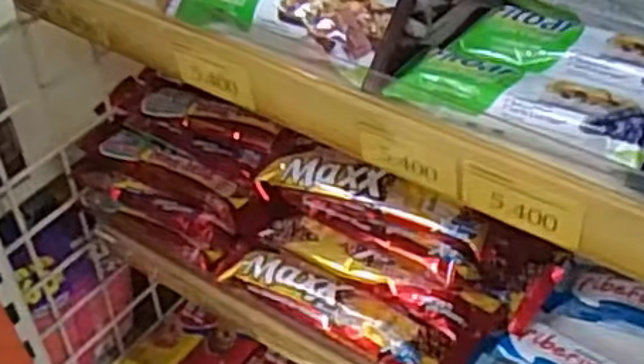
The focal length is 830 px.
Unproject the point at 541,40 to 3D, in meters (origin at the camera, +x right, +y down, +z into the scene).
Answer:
(0.104, -0.067, 0.393)

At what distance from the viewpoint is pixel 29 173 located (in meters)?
0.595

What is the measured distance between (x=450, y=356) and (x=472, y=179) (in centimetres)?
16.5

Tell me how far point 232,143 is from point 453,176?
0.251 m

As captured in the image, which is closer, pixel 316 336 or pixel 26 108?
pixel 316 336

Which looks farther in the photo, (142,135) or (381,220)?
(142,135)

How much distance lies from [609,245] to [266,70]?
183 mm

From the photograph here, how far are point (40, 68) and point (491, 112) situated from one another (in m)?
0.345

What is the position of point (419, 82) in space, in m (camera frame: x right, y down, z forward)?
(0.044, -0.045, 0.376)

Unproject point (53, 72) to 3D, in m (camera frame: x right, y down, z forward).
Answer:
(-0.188, -0.076, 0.579)

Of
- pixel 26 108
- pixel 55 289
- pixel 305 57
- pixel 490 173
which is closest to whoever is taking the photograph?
pixel 490 173

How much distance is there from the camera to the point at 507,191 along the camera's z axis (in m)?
0.355

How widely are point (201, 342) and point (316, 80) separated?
0.436 metres

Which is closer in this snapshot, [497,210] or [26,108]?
[497,210]

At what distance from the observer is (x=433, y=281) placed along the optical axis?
0.496 meters

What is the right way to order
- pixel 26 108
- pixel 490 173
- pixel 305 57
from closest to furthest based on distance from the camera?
pixel 490 173 → pixel 305 57 → pixel 26 108

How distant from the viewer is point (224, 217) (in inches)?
22.65

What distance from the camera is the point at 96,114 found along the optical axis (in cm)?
63.2

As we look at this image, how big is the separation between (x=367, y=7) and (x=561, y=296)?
26.6 centimetres

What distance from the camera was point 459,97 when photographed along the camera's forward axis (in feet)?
1.208

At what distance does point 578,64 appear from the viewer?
1.239ft

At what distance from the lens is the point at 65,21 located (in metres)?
0.490

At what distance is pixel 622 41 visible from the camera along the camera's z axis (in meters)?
0.382
